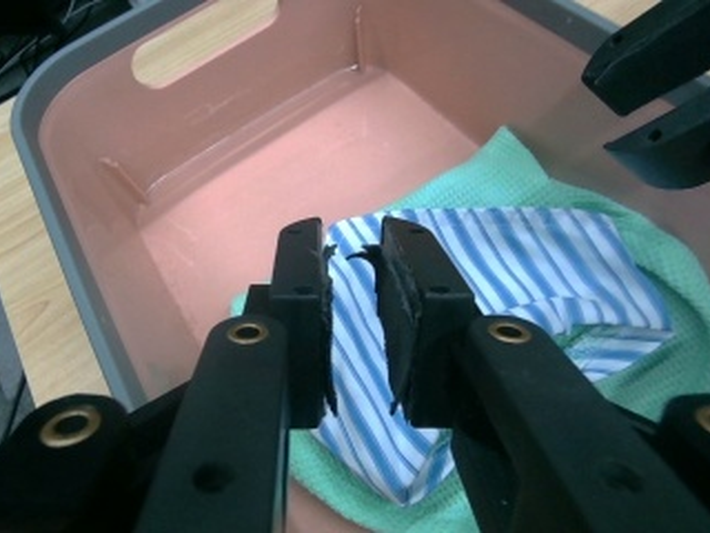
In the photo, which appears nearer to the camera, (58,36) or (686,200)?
(686,200)

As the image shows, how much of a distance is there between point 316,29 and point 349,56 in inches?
1.16

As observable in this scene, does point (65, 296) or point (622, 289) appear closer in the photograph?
point (622, 289)

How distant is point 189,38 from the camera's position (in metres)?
0.335

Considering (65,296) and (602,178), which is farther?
(65,296)

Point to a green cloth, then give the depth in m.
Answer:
[680, 334], 0.184 m

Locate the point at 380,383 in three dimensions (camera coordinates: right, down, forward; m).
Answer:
(0.009, 0.044, 0.183)

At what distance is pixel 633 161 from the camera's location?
0.123 m

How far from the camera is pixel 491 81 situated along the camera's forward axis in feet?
0.736

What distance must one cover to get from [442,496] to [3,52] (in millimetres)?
1923

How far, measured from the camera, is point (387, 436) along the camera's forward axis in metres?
0.166

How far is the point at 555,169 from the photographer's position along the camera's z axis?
0.219m

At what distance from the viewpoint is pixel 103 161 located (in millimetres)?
235

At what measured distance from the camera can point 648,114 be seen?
0.169m

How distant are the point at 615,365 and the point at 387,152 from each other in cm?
14.9

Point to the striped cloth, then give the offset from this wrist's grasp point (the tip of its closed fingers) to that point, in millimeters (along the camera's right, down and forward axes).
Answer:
(533, 267), offset (68, -2, 80)

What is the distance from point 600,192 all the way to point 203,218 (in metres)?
0.191

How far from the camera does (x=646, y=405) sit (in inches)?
7.26

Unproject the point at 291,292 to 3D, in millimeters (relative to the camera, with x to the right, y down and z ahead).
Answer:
(-11, 4, 81)
